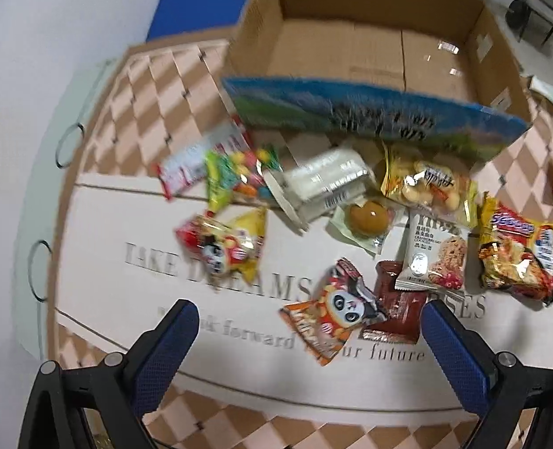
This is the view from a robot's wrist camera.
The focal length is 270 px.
Prompt: how far apart the spot at (381,276) and the spot at (157,277)
(in centimeters)
Response: That's roughly 27.1 centimeters.

Prompt: does the dark red sachet at (395,311) sit further than 20 centimeters away from the lens
Response: Yes

Prompt: Based on this photo, what's the distance between the spot at (332,437) and the spot at (347,399) (centimeters)?
Response: Around 5.8 centimeters.

